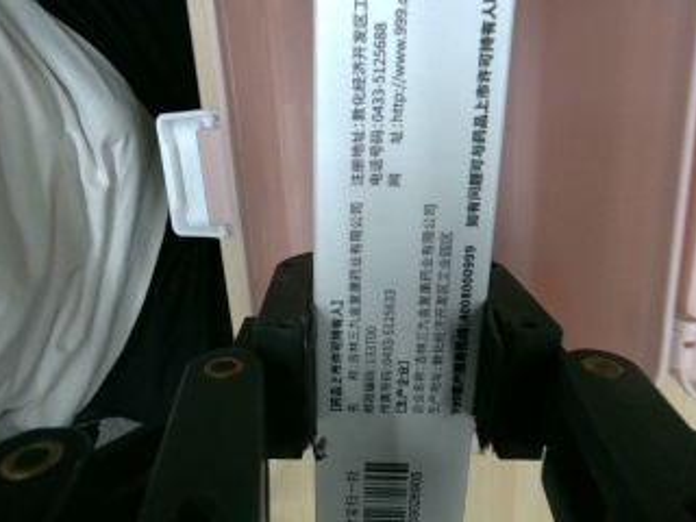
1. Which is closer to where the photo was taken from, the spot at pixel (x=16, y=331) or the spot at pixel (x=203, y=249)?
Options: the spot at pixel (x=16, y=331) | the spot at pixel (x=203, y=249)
the spot at pixel (x=16, y=331)
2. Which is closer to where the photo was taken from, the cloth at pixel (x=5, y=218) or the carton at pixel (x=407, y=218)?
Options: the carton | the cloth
the carton
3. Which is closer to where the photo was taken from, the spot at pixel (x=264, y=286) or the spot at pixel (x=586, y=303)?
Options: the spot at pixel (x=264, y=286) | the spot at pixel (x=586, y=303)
the spot at pixel (x=264, y=286)
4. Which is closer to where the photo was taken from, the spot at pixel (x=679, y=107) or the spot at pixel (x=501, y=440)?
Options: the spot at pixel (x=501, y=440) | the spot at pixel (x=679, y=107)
the spot at pixel (x=501, y=440)
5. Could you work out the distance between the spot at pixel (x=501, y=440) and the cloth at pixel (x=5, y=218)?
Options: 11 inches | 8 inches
11 inches
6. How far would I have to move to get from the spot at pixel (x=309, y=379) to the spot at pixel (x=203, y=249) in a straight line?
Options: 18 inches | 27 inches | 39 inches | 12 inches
12 inches
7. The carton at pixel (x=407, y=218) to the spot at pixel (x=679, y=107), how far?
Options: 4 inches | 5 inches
5 inches
